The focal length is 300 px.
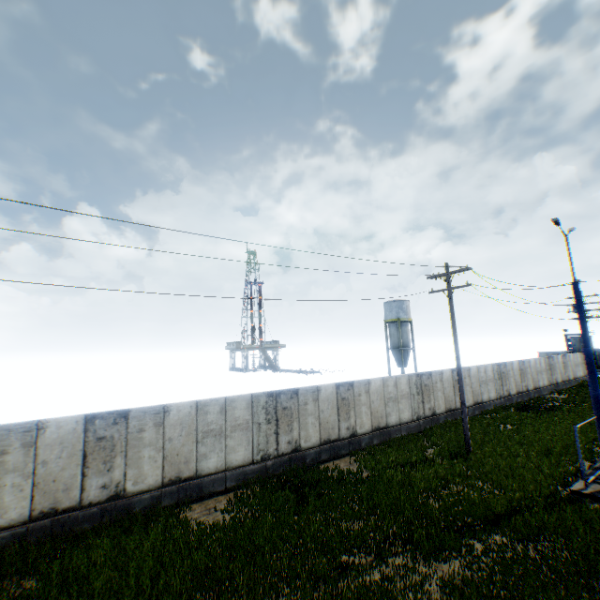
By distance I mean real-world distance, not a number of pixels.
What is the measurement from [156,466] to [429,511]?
9.70 m

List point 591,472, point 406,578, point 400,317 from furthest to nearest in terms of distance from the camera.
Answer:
1. point 400,317
2. point 591,472
3. point 406,578

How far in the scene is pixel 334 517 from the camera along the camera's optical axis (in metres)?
9.73

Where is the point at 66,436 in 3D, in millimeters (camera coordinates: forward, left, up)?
(9875, 7699, -4490)

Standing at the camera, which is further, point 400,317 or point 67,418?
point 400,317

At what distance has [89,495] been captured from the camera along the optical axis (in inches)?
392

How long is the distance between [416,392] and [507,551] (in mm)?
11659

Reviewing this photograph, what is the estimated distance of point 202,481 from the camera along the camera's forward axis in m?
11.9

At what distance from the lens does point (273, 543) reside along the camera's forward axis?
8375mm

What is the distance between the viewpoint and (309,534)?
9.02 m

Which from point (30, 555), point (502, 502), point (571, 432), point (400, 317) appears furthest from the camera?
point (400, 317)

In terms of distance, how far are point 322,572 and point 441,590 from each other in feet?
9.13

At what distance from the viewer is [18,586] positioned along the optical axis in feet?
24.6

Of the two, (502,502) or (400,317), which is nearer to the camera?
(502,502)

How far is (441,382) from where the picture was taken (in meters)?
21.3

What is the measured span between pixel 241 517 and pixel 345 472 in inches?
218

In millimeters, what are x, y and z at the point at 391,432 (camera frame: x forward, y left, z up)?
(17844, -5437, -7890)

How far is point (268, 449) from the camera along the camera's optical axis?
13586 millimetres

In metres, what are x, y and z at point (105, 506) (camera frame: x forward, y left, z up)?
(10.12, 6.56, -6.97)

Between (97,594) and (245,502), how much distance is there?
5.09m

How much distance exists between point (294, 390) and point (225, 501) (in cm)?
529

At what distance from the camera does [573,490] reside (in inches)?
437

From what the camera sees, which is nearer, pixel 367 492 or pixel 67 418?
pixel 67 418
